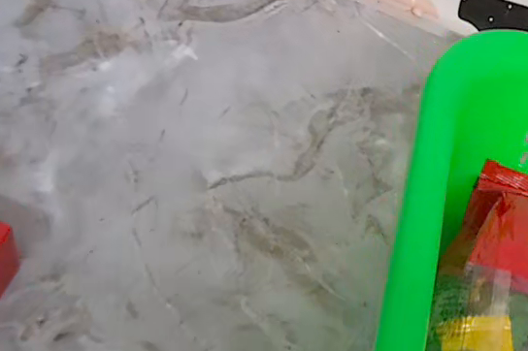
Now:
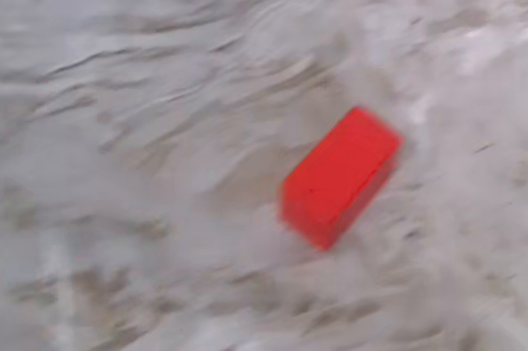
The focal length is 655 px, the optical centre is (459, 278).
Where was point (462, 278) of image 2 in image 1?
out of view
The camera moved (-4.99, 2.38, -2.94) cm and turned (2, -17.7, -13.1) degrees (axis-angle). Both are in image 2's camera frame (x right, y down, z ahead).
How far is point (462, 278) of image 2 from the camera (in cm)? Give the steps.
Match in image 1: out of view, so can't triangulate
Depth ≈ 31.8 cm
